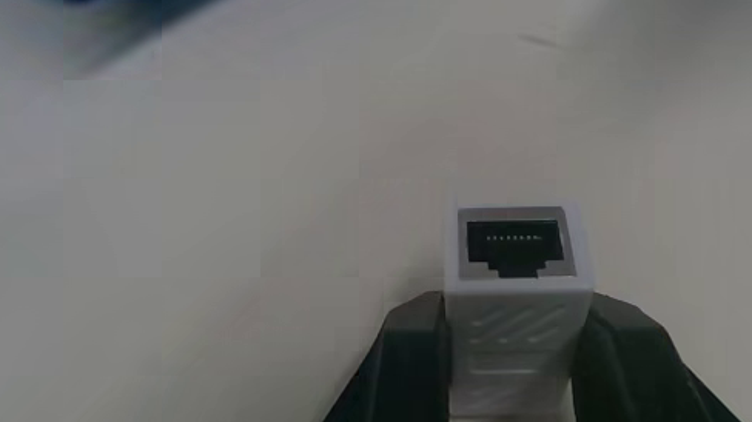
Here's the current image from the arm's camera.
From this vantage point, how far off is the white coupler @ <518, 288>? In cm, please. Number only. 8.2
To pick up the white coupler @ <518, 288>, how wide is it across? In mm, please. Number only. 20
